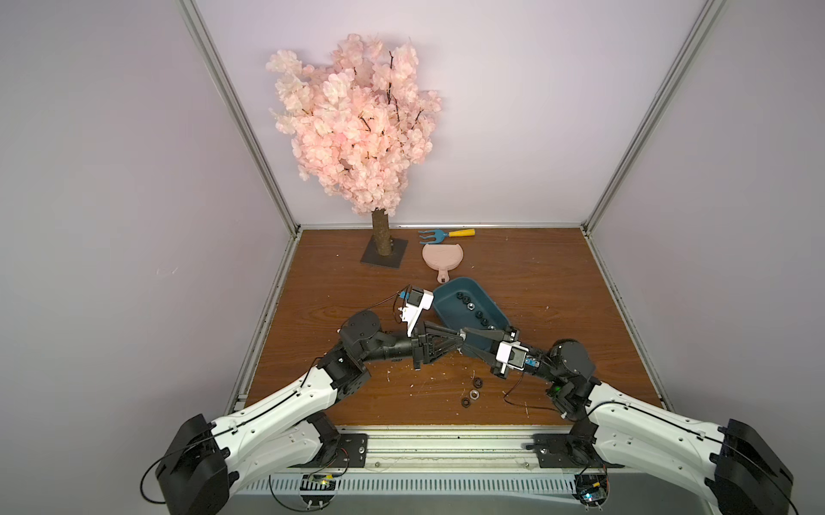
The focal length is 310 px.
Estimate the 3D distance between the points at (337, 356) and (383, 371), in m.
0.318
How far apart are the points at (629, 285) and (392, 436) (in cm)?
93.8
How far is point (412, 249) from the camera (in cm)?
115.3
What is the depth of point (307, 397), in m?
0.514
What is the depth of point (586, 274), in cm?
109.2
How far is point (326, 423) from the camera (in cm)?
67.7
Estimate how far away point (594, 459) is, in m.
0.647
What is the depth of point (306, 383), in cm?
52.9
